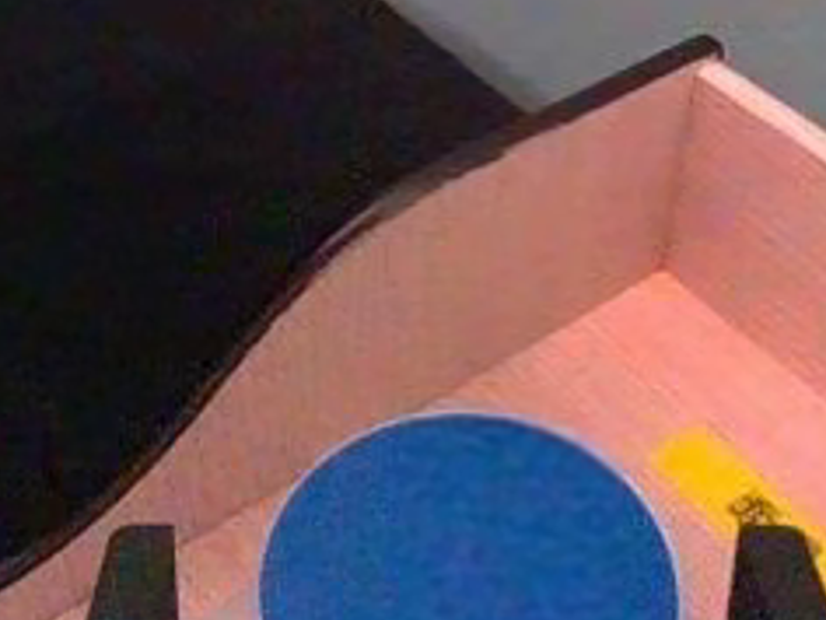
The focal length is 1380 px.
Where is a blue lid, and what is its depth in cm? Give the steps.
Position in the image: (470, 558)
Opposite edges: (257, 600), (680, 600)
Size in the image = 680 - 257 = 423 px
True size ≈ 5.2 cm
Depth = focal length * true size / size in the image = 1380 * 5.2 / 423 = 17.0 cm
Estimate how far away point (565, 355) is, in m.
0.274
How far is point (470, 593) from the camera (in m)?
0.166
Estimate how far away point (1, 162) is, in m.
0.449
